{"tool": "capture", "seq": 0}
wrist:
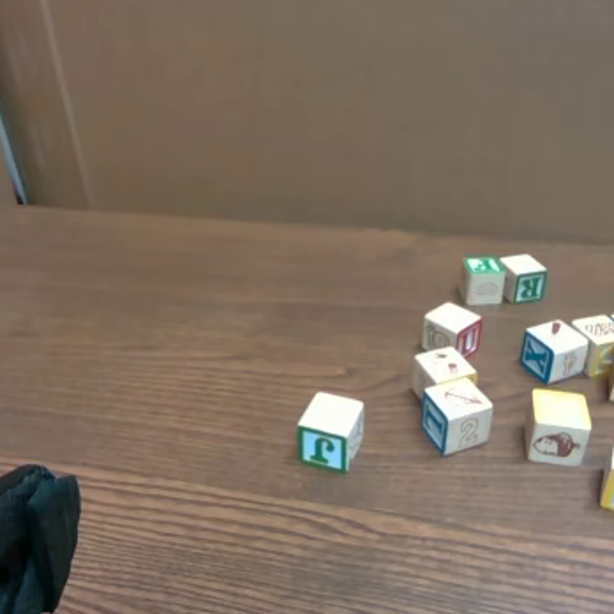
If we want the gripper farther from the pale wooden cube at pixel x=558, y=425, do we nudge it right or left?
Left.

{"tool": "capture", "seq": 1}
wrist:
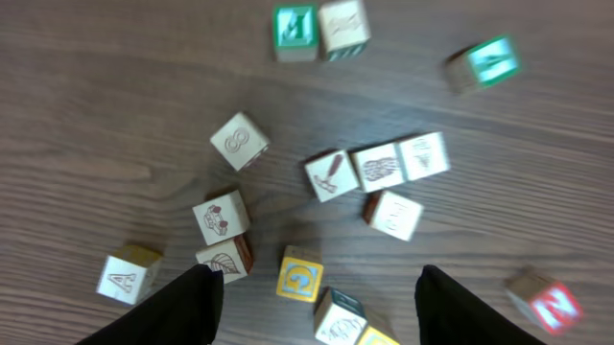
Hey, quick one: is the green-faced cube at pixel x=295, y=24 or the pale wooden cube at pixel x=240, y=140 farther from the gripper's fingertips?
The green-faced cube.

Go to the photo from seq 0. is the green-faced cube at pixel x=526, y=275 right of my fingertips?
Yes.

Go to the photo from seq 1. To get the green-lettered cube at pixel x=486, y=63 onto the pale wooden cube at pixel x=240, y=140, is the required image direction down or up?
Down.

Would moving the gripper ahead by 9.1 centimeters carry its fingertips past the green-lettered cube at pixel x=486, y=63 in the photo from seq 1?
No.

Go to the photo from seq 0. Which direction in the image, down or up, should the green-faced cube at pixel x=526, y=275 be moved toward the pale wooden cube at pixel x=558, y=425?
Down.

